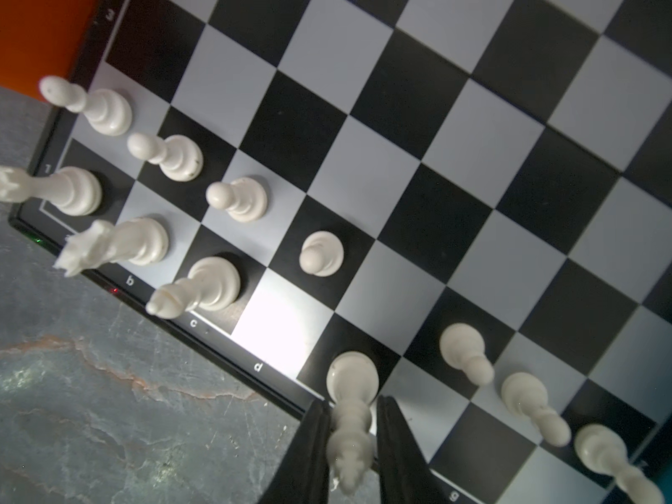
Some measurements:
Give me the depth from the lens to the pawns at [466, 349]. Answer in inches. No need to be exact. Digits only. 4
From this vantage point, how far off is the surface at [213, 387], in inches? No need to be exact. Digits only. 6
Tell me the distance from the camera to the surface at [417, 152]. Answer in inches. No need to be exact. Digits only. 4
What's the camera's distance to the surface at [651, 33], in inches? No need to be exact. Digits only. 4
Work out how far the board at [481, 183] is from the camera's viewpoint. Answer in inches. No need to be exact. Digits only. 4
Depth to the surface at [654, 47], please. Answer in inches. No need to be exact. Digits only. 4
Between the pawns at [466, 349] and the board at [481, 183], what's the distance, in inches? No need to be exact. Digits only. 2
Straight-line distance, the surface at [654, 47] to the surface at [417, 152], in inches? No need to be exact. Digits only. 3
